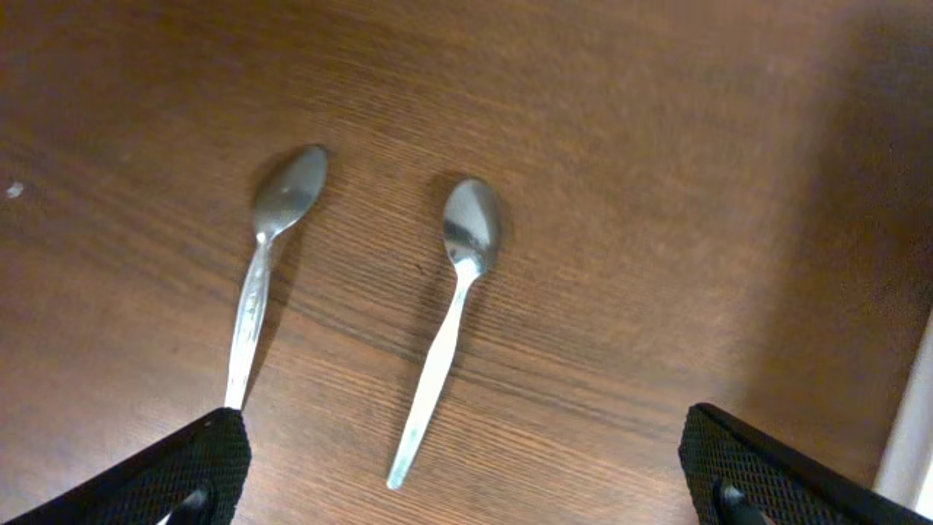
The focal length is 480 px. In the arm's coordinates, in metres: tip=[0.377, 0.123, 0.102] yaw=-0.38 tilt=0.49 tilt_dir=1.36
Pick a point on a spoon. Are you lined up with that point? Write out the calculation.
Spoon: at (471, 210)
Going straight down, the gripper lands at: (488, 348)
Offset right in the image ≈ -0.007 m
Offset up in the image ≈ 0.058 m
Image right, in the arm's axes = (cos(yaw), sin(yaw)) = (cos(-0.38), sin(-0.38)) = (0.929, -0.371)
Image up, in the arm's axes = (-sin(yaw), cos(yaw)) = (0.371, 0.929)
Move = offset right × image right + offset up × image up = -0.007 × (0.929, -0.371) + 0.058 × (0.371, 0.929) = (0.015, 0.056) m
Goal = tip + move = (0.377, 0.123) + (0.015, 0.056) = (0.392, 0.179) m
Distance to move = √(0.015² + 0.056²) = 0.058 m
Lined up (within 0.02 m)? 0.058 ≥ 0.02, so no
